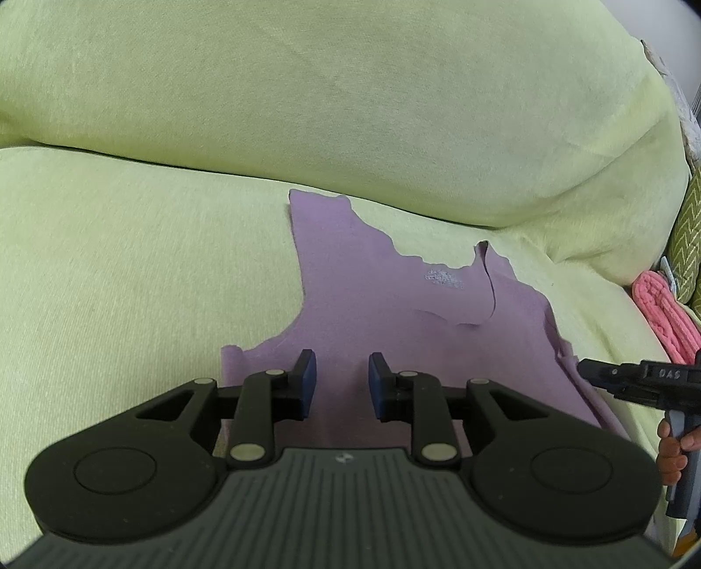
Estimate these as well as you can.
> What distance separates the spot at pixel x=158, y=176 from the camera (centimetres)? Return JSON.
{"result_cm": 26.6}
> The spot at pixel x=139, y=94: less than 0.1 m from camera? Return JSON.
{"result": false}
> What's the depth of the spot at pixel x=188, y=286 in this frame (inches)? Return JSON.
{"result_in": 7.5}
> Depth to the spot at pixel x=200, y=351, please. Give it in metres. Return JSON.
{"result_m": 0.162}
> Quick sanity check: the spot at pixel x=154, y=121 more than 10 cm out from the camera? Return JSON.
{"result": true}
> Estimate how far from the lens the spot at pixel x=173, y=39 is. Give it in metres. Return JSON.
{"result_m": 0.203}
